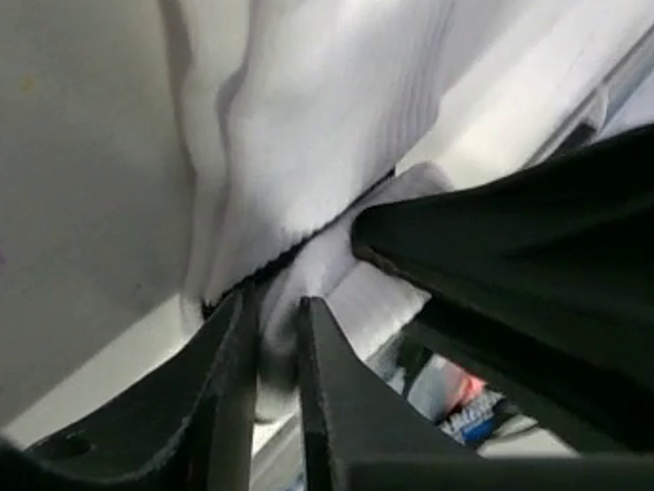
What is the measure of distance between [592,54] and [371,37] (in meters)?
0.28

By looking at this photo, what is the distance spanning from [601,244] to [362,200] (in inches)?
2.23

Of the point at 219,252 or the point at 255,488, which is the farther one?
the point at 255,488

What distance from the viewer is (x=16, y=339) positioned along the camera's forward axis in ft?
0.38

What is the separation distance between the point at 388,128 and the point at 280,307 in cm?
4.9

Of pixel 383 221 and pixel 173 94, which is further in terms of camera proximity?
pixel 383 221

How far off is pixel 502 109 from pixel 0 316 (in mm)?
222

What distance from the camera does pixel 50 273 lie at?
0.11m

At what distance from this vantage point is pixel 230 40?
10.7 cm

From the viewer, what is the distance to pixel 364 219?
17.4cm

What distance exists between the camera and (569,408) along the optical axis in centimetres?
15.1

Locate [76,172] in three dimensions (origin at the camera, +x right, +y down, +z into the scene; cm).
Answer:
(-3.5, -1.0, 10.4)

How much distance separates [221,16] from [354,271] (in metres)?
0.08

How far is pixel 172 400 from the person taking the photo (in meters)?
0.09

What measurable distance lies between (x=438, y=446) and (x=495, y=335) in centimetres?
9.0

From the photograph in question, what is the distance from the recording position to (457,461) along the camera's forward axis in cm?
3.4

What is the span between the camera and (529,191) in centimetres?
17.2

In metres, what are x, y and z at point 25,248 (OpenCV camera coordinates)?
(-0.043, 0.000, 0.104)

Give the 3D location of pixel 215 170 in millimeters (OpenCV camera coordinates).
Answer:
(-19, -13, 128)

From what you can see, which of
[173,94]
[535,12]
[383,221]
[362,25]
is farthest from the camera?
[535,12]

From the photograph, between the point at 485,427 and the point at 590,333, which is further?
the point at 485,427

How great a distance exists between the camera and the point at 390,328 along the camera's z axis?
0.17 m

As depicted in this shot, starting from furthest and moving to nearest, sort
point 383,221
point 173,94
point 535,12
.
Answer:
point 535,12, point 383,221, point 173,94
